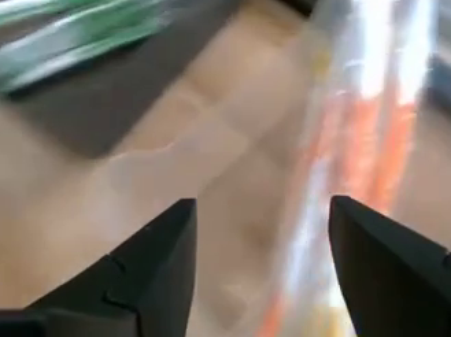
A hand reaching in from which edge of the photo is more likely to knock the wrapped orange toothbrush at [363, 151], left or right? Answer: right
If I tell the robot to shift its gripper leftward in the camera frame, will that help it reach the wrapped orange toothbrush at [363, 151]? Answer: no
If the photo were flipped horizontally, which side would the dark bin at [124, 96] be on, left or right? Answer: right
